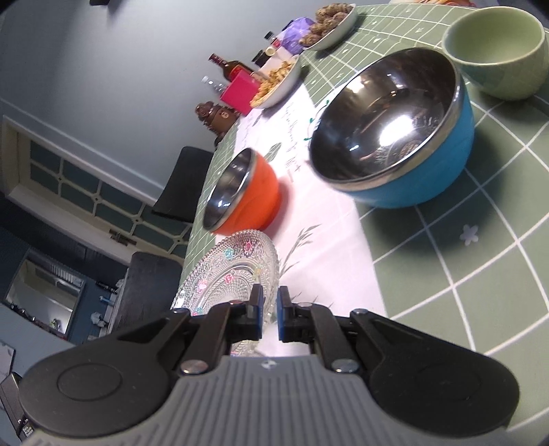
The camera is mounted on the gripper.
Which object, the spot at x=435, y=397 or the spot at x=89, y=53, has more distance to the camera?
I'd go with the spot at x=89, y=53.
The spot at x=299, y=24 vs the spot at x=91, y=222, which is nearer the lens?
Pretty sure it's the spot at x=299, y=24.
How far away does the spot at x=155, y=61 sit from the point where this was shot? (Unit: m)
Estimated at 0.849 meters.
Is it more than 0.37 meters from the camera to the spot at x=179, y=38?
yes
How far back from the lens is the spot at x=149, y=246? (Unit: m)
That's 1.923 meters.
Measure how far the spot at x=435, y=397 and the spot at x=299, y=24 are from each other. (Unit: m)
My estimate is 0.933 meters.
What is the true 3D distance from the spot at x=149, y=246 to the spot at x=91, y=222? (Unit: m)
Best guess: 0.545 meters.
